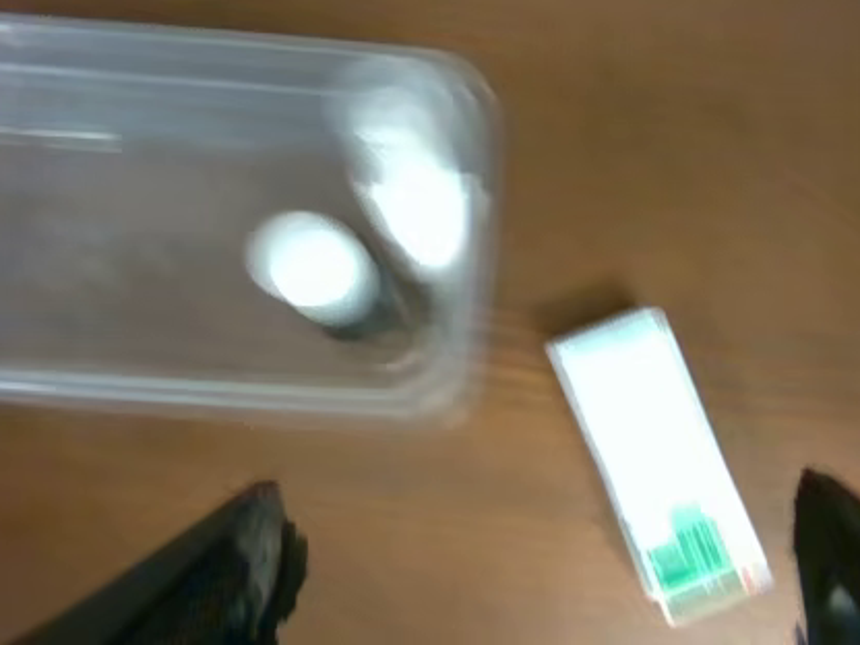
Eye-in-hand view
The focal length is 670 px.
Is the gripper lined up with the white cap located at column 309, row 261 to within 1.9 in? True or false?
False.
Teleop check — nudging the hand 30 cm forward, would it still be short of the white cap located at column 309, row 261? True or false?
False.
